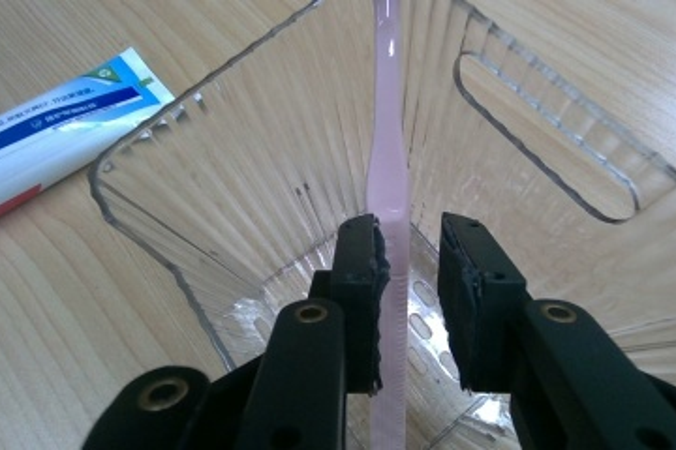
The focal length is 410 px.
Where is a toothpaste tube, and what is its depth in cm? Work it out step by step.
Location: (40, 141)
Opposite edges: (36, 99), (77, 168)
Size in pixels = sqrt((77 - 36)^2 + (168 - 99)^2) = 80 px
Actual size ≈ 4.0 cm
Depth = focal length * actual size / size in pixels = 410 * 4.0 / 80 = 20.5 cm
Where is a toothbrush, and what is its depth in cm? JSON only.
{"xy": [389, 177], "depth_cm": 9.3}
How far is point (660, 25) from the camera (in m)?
0.239
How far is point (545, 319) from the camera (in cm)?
6.6
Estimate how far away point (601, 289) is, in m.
0.180
